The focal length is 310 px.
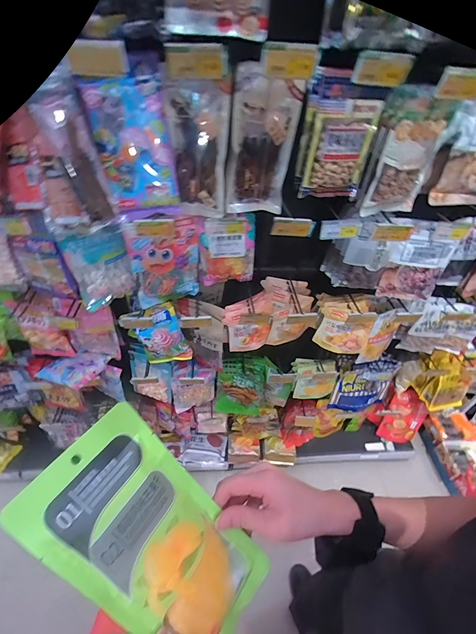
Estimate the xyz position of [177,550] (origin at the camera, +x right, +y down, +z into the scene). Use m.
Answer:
(-0.057, 0.219, 0.295)

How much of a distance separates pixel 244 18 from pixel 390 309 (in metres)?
0.830

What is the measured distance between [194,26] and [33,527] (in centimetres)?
68.7

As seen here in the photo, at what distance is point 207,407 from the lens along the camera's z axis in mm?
1305

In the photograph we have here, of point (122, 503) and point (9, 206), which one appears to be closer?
point (122, 503)

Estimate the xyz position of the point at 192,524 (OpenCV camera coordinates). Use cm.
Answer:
(-4.5, 20.5, 31.0)

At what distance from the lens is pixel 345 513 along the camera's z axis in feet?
1.125

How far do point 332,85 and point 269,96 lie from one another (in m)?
0.119

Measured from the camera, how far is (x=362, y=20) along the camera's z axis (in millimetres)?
510

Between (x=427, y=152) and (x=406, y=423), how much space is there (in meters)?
1.290

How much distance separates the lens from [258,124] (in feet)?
2.121

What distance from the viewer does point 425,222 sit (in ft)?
2.639

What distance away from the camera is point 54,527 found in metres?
0.253

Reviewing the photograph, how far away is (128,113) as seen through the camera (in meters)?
0.599

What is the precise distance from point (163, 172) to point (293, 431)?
1230 millimetres

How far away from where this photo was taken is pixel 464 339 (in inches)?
43.81

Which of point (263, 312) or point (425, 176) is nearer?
point (425, 176)

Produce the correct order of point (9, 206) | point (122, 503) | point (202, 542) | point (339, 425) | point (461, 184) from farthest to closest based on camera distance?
point (339, 425), point (461, 184), point (9, 206), point (202, 542), point (122, 503)

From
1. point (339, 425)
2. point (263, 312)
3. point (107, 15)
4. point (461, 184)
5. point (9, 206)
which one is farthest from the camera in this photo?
point (339, 425)

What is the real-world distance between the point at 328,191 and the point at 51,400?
118.4 cm

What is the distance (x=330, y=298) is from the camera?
1003mm

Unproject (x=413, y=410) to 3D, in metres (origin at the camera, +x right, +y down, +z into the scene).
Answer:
(0.837, 0.444, 1.494)

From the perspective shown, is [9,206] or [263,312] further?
[263,312]
